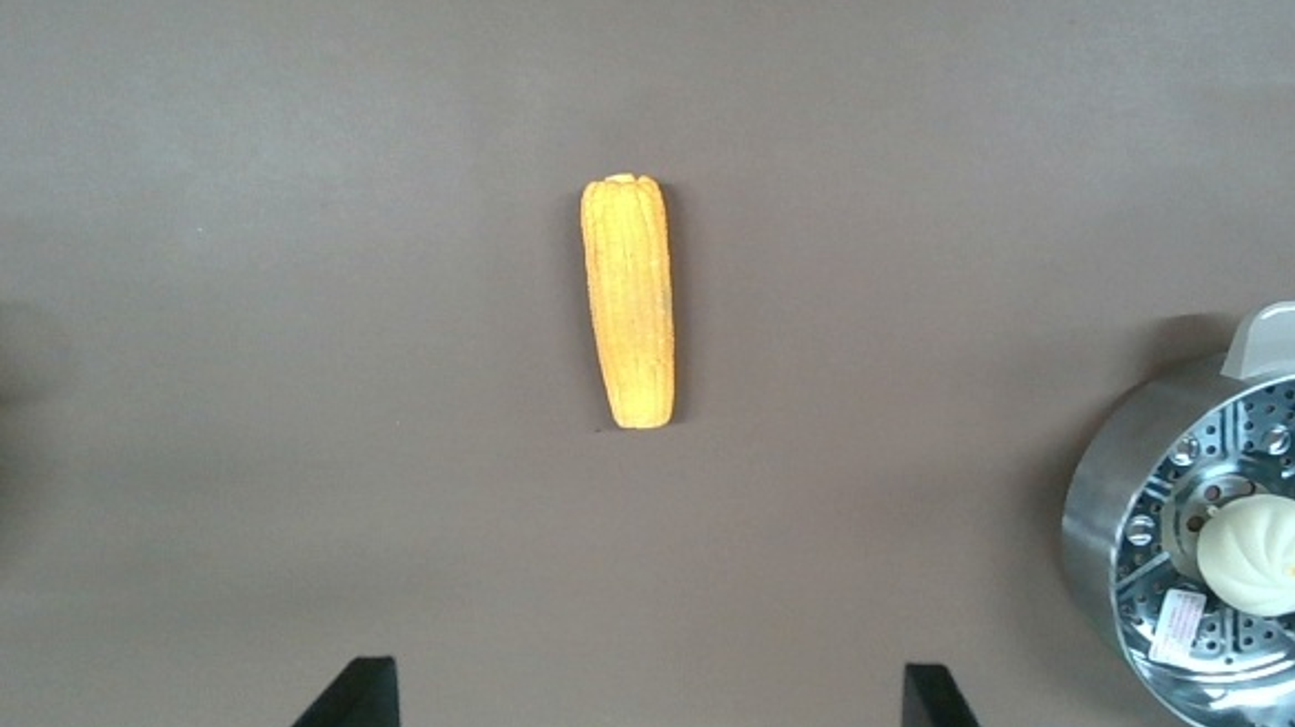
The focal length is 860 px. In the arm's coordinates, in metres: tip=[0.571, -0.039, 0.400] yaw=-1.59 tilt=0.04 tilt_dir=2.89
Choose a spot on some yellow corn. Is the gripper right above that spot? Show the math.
Yellow corn: at (624, 207)
Where the gripper would land: (698, 369)
Offset right in the picture ≈ -0.040 m
Offset up in the picture ≈ 0.102 m
Picture right, in the arm's axes = (cos(yaw), sin(yaw)) = (cos(-1.59), sin(-1.59)) = (-0.019, -1.000)
Picture up, in the arm's axes = (-sin(yaw), cos(yaw)) = (1.000, -0.019)
Move = offset right · picture right + offset up · picture up = -0.040 · (-0.019, -1.000) + 0.102 · (1.000, -0.019) = (0.103, 0.038) m
Goal = tip + move = (0.571, -0.039) + (0.103, 0.038) = (0.674, -0.001) m
Length of the move = √(0.103² + 0.038²) = 0.110 m
Lined up (within 0.02 m)? 0.110 ≥ 0.02, so no
